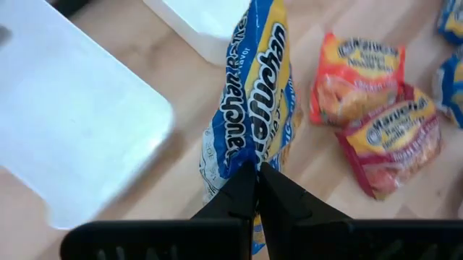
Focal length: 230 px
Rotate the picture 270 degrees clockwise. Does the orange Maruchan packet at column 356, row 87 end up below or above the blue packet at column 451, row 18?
below
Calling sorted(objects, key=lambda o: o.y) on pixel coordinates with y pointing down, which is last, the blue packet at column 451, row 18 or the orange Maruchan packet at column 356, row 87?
the orange Maruchan packet
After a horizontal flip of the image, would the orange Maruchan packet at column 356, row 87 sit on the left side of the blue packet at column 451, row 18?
no
